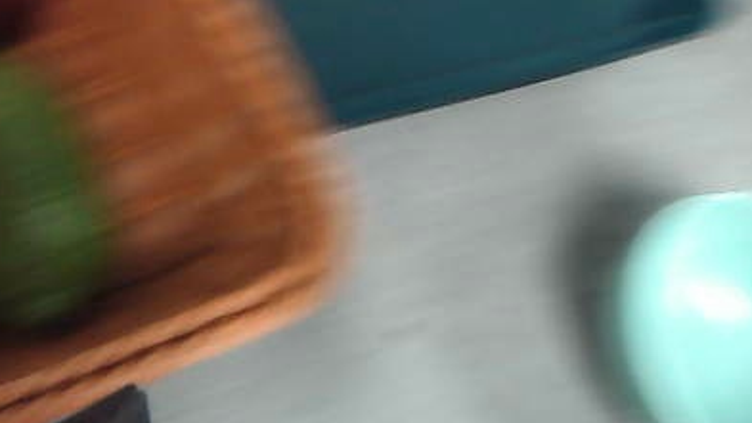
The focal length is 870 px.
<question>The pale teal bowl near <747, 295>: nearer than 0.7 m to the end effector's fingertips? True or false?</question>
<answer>True.</answer>
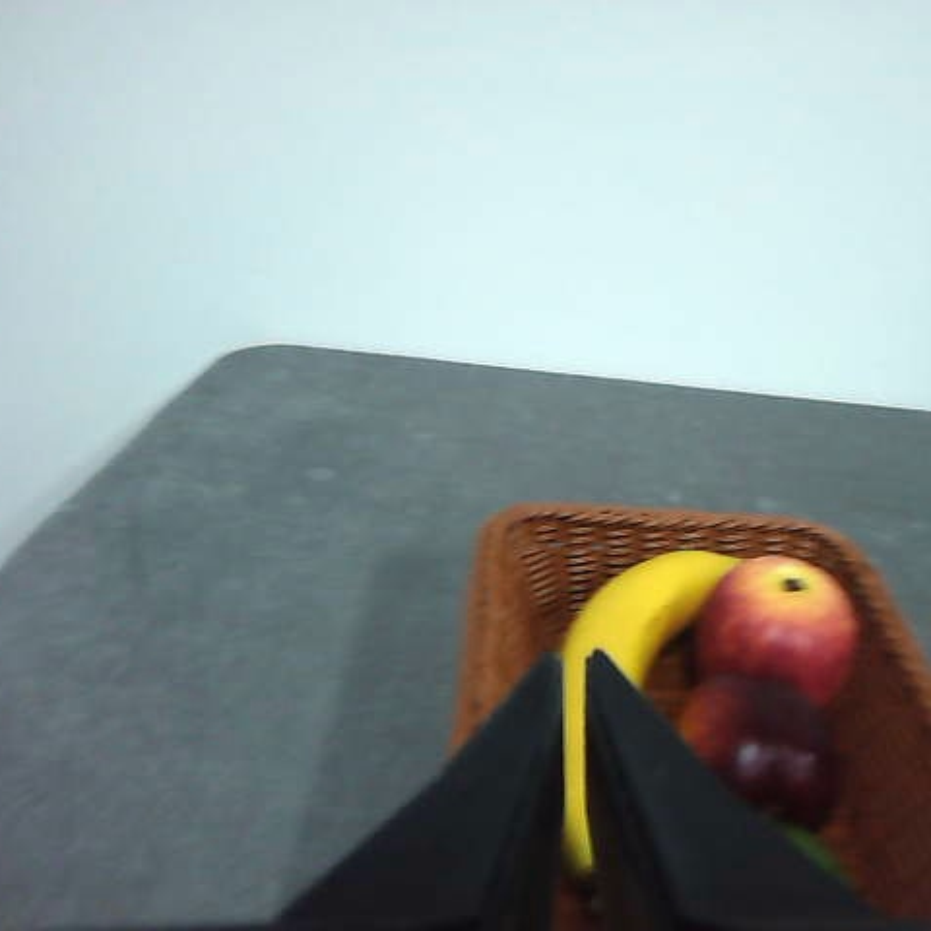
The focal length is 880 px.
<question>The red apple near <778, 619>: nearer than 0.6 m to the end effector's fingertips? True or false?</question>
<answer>True.</answer>
